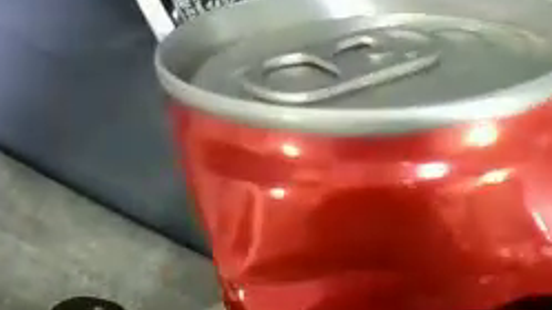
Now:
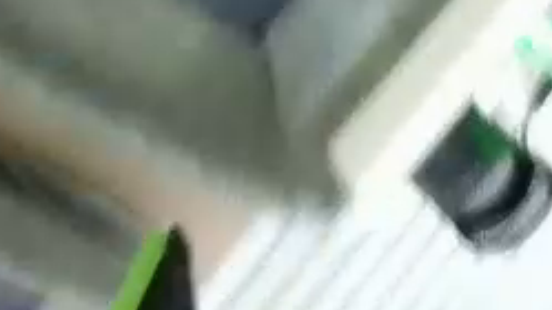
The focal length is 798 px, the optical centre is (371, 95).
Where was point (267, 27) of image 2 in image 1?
hidden
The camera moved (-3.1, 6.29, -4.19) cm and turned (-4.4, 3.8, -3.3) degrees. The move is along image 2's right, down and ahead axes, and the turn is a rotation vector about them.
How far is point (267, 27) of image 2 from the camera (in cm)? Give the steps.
In image 1: hidden, so can't triangulate
Depth by eye ~ 35.9 cm
